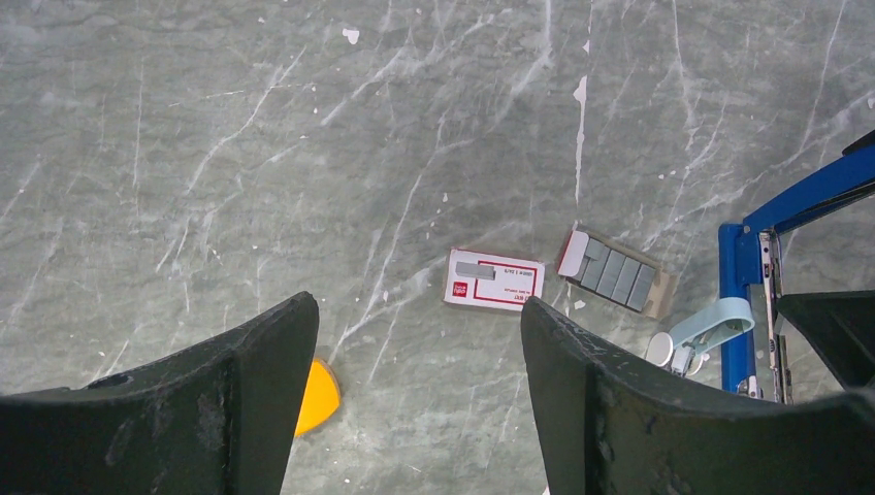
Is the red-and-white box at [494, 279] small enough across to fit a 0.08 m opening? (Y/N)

Y.

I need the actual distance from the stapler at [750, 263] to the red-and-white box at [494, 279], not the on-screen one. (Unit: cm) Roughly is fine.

20

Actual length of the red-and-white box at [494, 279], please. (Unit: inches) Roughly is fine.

3

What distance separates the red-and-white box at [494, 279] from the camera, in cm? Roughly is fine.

31

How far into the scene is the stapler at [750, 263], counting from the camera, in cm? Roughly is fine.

33

